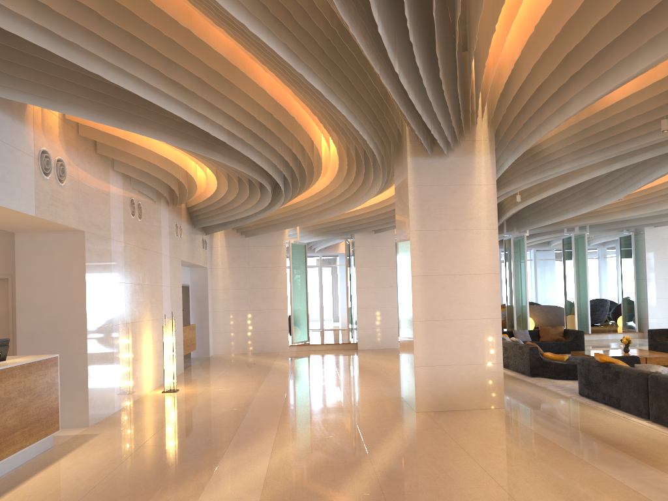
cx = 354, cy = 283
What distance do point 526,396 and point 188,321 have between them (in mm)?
10693

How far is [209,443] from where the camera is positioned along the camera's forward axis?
659 centimetres

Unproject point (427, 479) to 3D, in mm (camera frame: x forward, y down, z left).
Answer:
(5047, 1709, -642)

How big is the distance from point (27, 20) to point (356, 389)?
7389mm

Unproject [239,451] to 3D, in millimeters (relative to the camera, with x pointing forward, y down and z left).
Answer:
(6176, 1792, 1227)

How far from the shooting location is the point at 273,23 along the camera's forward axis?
4.26 meters

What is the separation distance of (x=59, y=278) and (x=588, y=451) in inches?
265

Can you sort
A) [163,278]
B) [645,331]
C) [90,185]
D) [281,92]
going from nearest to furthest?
[281,92]
[90,185]
[163,278]
[645,331]

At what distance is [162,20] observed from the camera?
4.74 meters

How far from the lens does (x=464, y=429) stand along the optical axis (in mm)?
6860

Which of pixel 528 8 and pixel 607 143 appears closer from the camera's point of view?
pixel 528 8

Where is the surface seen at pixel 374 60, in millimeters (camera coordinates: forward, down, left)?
(4803, -1856, -172)

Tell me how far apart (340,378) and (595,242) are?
16929mm

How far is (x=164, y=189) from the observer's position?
11.1 metres

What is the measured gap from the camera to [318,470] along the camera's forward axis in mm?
5435

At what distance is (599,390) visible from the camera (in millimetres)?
8078

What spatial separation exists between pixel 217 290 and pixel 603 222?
11.5 metres

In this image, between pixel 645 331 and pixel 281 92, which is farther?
pixel 645 331

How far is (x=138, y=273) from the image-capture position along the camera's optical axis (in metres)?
10.1

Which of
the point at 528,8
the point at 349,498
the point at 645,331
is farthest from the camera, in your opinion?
the point at 645,331

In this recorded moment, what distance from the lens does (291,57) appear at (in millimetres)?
4689

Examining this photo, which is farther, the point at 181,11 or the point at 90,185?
the point at 90,185

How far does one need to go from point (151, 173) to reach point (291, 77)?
4772 mm
